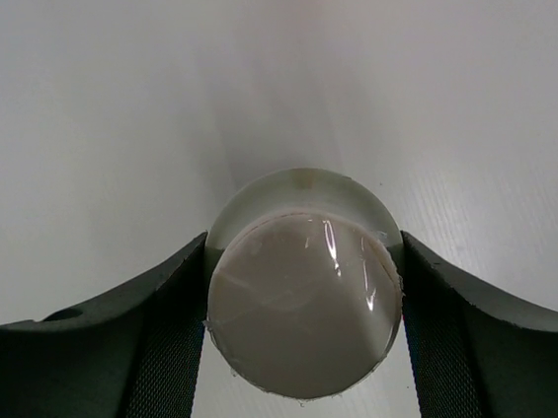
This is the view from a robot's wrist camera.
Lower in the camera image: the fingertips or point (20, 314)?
Point (20, 314) is lower in the camera image.
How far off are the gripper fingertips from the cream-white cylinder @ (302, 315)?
My estimate: 53 mm.
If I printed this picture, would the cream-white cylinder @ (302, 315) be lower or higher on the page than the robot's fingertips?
The cream-white cylinder @ (302, 315) is lower in the picture.
